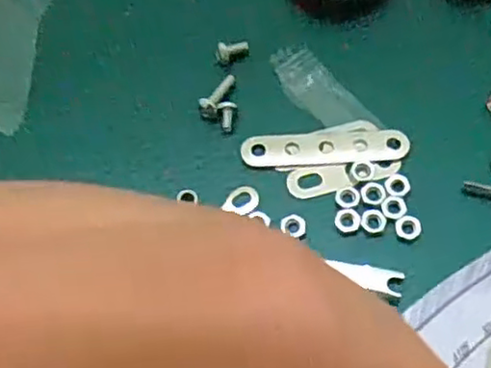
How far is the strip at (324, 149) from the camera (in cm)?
19.3
